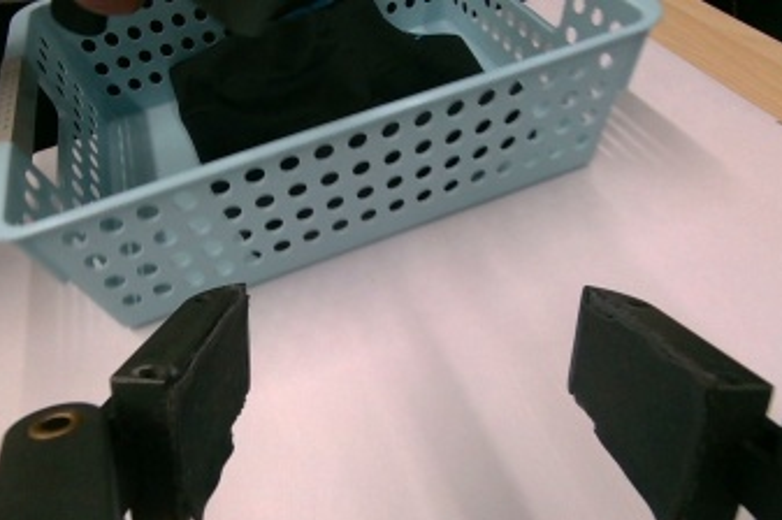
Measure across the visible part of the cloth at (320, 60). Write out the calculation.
Physical span ≈ 15.8 cm
Edges: (180, 107), (407, 32)
Span in the image = sqrt((407 - 180)^2 + (107 - 32)^2) = 239 px
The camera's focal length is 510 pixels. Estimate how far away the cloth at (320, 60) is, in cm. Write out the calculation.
Depth = focal length * physical span / span in the image = 510 * 15.8 / 239 = 33.7 cm
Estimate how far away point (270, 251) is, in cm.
24.6
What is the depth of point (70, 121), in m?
0.294
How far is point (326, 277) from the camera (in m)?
0.262
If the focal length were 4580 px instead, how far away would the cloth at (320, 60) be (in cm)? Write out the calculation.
Depth = focal length * physical span / span in the image = 4580 * 15.8 / 239 = 302.8 cm
